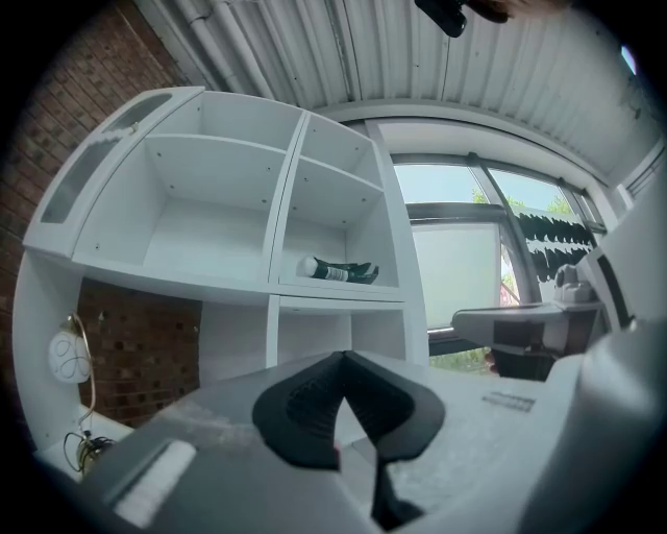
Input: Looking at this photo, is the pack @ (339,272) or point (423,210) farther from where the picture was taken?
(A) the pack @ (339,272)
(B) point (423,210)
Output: B
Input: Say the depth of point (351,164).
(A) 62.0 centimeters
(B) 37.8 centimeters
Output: A
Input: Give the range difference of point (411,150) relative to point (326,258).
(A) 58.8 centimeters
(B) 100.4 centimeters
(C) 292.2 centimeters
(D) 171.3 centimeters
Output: A
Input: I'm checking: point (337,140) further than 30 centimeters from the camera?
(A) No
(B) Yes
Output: B
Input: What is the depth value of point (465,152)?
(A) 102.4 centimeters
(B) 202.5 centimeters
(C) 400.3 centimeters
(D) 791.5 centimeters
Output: A
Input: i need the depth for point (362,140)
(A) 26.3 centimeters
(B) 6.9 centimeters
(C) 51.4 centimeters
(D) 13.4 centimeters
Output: C
